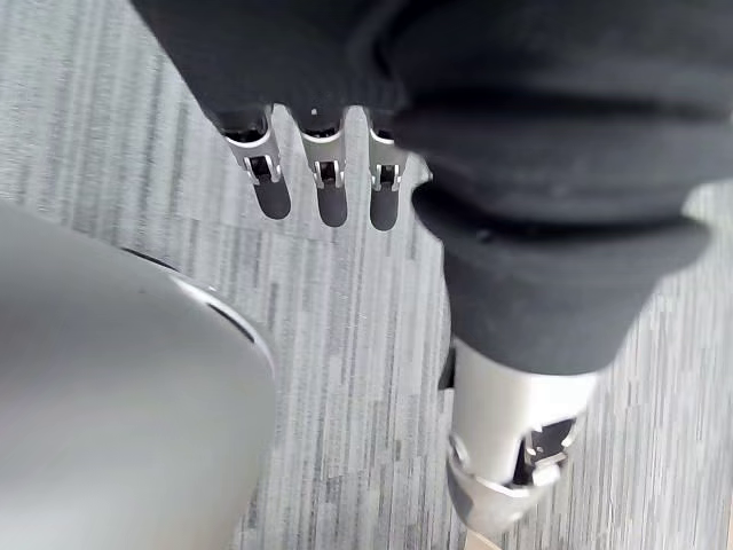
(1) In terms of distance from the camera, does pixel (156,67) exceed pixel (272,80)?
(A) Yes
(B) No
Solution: (A) Yes
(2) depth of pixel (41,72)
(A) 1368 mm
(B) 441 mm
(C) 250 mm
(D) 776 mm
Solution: (B) 441 mm
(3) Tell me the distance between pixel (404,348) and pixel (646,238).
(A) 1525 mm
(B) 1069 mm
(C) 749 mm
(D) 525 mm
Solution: (C) 749 mm
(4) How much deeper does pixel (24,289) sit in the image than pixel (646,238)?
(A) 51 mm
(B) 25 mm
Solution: (A) 51 mm
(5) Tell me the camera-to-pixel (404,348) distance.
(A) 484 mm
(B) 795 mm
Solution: (B) 795 mm
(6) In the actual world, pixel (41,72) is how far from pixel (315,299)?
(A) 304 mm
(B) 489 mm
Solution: (B) 489 mm
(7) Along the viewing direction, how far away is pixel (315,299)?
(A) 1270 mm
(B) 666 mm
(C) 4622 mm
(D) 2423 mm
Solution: (B) 666 mm
